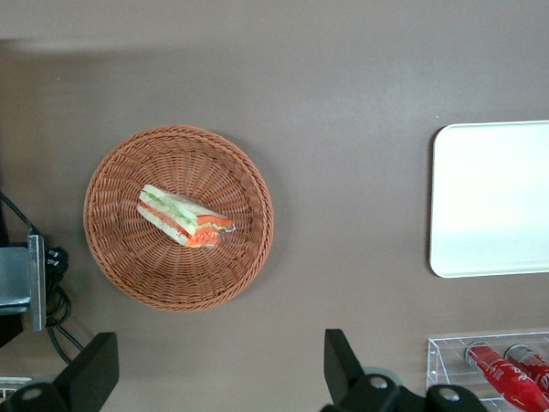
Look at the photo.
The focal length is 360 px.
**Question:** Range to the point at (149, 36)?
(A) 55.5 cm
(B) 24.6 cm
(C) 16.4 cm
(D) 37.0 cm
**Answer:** A

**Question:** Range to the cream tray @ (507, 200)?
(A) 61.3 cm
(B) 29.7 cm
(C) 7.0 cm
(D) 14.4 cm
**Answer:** A

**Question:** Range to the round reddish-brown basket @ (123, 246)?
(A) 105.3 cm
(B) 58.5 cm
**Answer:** B

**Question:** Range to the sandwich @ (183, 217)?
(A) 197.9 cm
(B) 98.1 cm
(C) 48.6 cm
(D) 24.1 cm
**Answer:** C

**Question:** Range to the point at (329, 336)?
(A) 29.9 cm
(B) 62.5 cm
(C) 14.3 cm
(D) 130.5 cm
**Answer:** C

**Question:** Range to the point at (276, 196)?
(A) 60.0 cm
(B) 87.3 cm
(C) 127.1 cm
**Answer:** A

